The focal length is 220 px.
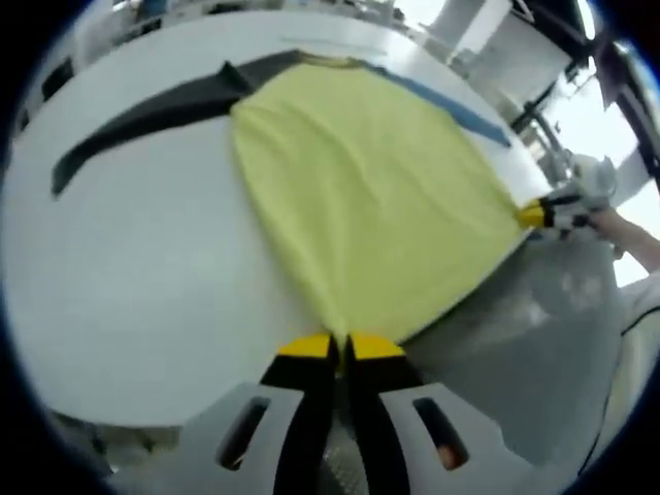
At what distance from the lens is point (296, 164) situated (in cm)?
18.0

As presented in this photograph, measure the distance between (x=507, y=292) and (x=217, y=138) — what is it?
369mm

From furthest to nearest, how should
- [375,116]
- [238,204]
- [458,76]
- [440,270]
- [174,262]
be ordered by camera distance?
[458,76]
[375,116]
[440,270]
[238,204]
[174,262]

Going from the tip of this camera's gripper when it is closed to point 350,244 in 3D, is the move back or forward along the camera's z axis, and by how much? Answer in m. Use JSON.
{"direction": "forward", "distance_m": 0.042}

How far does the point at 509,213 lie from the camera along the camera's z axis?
0.868ft

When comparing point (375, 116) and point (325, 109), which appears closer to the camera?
point (325, 109)

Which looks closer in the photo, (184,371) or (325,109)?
(184,371)

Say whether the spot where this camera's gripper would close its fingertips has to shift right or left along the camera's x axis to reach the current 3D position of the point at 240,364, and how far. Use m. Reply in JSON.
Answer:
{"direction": "left", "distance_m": 0.060}

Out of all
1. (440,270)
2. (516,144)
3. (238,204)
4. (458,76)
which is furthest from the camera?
(458,76)

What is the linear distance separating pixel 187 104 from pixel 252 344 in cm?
25.3

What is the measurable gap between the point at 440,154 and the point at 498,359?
0.881 ft

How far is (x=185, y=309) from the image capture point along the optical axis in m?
0.115

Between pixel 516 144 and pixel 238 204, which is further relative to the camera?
pixel 516 144

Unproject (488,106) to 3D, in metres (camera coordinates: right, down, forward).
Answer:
(0.542, -0.487, 0.544)

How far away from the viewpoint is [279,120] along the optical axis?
196 millimetres

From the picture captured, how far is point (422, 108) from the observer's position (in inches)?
11.93

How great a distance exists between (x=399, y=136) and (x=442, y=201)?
9.7 centimetres

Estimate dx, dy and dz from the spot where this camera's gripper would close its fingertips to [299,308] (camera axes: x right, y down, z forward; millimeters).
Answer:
(-23, -6, 15)

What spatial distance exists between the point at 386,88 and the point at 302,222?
30.1 cm

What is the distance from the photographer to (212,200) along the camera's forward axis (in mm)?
150

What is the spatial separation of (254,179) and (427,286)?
16.8cm

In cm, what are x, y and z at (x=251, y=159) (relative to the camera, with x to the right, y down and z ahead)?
(-7.5, -7.0, 16.9)

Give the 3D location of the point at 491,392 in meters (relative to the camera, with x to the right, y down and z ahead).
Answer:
(0.167, 0.165, 0.152)

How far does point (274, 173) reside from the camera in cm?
17.1

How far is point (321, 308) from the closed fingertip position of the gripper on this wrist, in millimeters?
18

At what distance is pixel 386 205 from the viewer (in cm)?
19.1

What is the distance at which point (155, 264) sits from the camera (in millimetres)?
118
